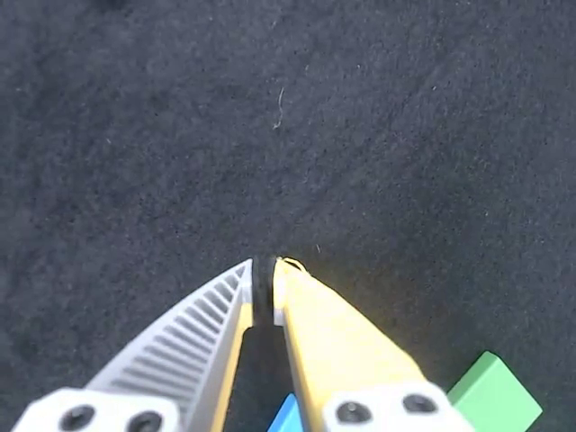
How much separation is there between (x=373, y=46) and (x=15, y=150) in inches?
4.97

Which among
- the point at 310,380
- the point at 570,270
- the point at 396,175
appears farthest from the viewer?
the point at 570,270

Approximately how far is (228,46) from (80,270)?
0.293 ft

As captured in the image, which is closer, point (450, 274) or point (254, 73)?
point (254, 73)

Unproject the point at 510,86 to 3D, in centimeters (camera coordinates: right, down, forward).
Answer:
(9.4, -5.0, 16.6)

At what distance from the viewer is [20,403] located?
0.434 feet

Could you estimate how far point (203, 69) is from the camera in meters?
0.139

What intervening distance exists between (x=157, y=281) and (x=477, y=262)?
0.410 ft

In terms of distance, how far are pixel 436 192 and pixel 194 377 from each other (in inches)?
4.66

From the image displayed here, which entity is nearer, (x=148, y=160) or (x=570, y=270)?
(x=148, y=160)

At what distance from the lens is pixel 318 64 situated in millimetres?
147

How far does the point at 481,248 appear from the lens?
16.7cm

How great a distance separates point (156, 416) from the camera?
6.9 centimetres

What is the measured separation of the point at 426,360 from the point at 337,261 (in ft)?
0.184

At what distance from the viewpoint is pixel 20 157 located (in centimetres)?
12.8

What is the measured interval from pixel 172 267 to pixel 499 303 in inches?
5.23

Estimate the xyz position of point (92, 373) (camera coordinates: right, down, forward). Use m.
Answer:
(-0.062, 0.054, 0.137)

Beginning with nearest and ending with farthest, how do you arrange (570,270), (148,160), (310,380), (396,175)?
(310,380)
(148,160)
(396,175)
(570,270)

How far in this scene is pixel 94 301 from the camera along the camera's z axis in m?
0.134

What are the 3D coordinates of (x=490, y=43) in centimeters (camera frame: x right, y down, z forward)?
(8.3, -6.6, 16.2)

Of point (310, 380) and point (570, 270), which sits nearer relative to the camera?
point (310, 380)

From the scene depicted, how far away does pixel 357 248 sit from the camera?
0.510ft

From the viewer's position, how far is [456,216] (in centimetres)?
16.4
